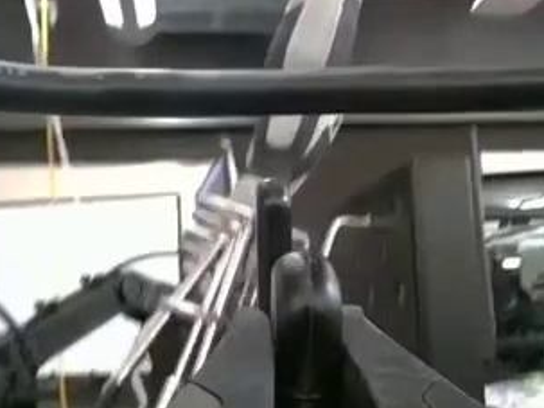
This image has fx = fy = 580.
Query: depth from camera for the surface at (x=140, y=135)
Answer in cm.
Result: Approximately 340.6 cm.
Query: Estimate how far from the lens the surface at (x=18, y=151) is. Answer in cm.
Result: It's about 329.4 cm away.
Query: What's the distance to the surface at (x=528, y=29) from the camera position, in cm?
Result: It's about 369.5 cm away.
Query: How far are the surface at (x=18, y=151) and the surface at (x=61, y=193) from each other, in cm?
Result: Estimated: 35.9 cm.
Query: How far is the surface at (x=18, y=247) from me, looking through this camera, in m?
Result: 3.000 m from the camera.
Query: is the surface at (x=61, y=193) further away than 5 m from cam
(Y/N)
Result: N
